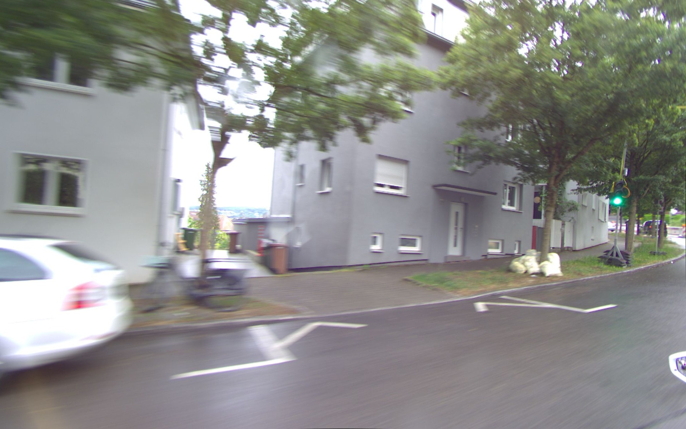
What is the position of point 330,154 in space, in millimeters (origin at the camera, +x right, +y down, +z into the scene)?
(-544, -2188, 12805)

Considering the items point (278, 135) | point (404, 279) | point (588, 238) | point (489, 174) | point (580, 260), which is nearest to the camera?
point (404, 279)

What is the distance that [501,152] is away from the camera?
10.1 meters

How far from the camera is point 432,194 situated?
13299 mm

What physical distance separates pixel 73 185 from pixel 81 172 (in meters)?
2.79

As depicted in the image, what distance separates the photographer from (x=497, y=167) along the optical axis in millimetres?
15249

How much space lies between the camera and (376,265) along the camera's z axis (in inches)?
458

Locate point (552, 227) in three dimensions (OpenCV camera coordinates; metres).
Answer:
(10.82, 0.52, 18.36)

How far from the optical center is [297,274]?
10195 mm

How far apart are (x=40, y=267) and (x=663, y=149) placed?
20.1 metres

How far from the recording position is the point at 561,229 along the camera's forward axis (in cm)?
1908

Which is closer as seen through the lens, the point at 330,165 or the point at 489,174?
the point at 330,165

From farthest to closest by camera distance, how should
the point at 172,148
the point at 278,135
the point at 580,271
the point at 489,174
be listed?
the point at 489,174, the point at 172,148, the point at 580,271, the point at 278,135

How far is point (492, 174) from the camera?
49.5 ft

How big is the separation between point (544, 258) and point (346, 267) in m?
6.17

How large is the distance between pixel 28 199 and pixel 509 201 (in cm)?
1817

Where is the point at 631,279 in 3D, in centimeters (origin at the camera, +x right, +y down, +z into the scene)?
(814, 170, 1002)

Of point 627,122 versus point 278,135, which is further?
point 627,122

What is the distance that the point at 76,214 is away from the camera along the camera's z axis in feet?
28.3

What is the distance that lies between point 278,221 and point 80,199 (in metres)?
7.75

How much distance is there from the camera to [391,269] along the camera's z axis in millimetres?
10950

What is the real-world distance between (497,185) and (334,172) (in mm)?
7516

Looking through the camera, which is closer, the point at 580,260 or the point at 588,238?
the point at 580,260
